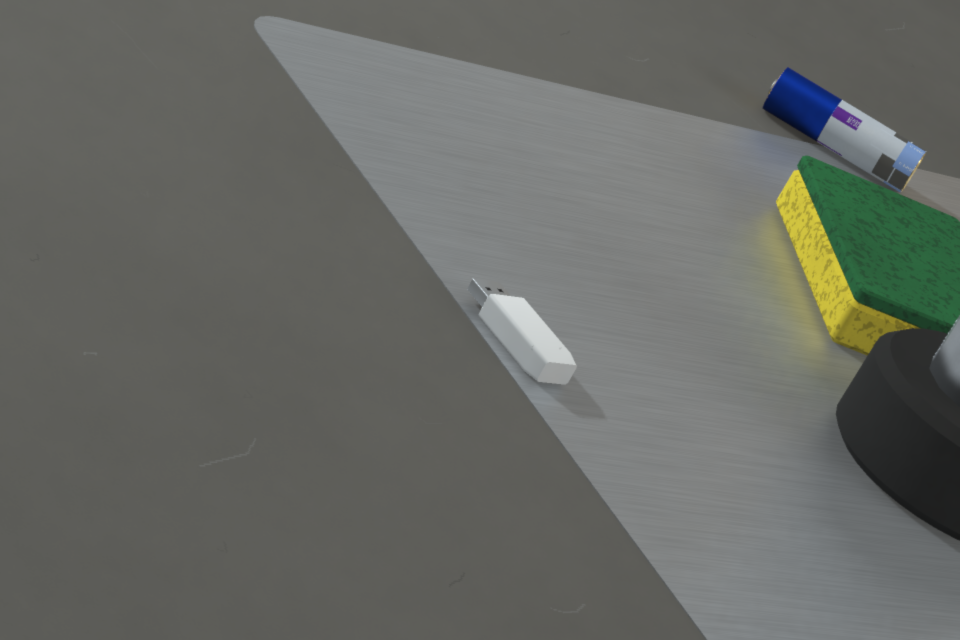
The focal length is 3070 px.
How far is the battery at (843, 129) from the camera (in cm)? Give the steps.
Actual size ≈ 7.1 cm
Edge pixels: (772, 86), (914, 172)
Apparent size = sqrt((914 - 772)^2 + (172 - 86)^2) = 166 px
Depth = focal length * actual size / apparent size = 3070 * 7.1 / 166 = 131.3 cm
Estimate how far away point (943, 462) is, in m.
1.025
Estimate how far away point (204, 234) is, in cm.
96.6
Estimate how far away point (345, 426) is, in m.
0.901
